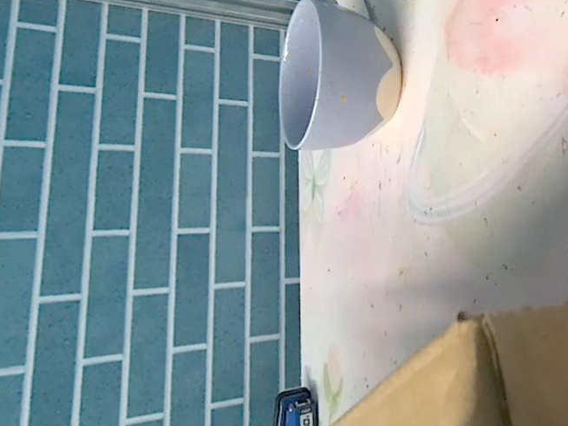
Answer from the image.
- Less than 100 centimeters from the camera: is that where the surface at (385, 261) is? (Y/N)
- Y
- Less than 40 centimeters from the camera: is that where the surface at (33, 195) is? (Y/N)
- N
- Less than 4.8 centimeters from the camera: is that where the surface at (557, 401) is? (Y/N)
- N
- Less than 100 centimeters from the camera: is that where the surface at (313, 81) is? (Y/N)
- Y
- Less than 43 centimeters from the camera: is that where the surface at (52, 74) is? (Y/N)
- N
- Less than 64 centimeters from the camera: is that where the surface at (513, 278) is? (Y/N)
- Y
